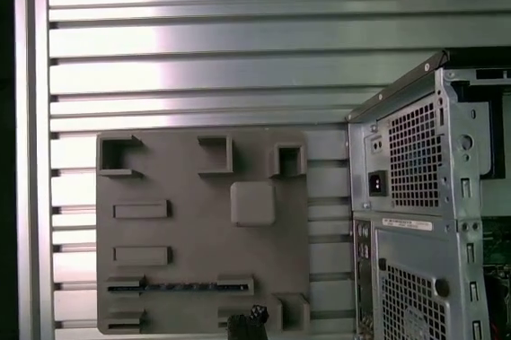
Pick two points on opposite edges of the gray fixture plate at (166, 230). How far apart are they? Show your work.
True size ≈ 21.5 cm
Edges: (97, 232), (307, 229)
Size in the image = √((307 - 97)² + (232 - 229)²) = 210 px
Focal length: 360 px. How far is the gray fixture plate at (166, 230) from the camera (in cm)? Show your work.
Distance = focal length × true size / size in the image = 360 × 21.5 / 210 = 36.9 cm
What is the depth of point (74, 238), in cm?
37.1
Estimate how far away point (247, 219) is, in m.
0.228
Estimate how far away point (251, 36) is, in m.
0.377
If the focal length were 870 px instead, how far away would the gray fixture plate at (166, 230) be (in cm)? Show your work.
Distance = focal length × true size / size in the image = 870 × 21.5 / 210 = 89.1 cm
